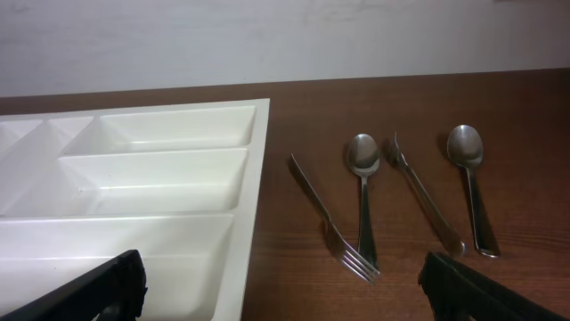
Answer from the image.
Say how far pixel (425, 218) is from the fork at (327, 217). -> 10.2cm
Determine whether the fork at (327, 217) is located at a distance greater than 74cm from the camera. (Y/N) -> N
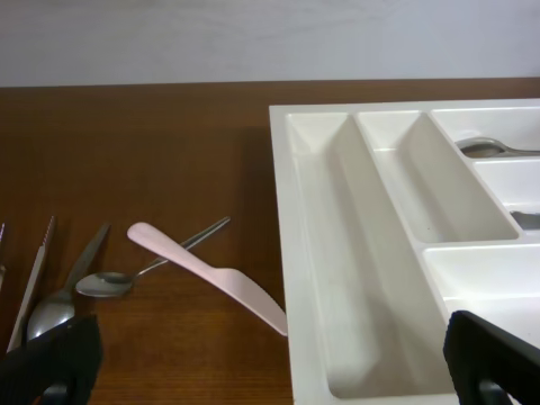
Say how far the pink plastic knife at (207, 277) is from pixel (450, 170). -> 24.8cm
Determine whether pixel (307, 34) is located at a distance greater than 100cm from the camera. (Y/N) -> N
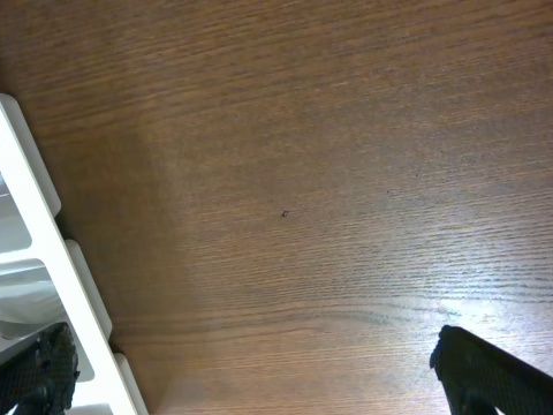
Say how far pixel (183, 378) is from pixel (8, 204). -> 19.1cm
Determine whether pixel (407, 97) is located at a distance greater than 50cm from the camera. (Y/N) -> N
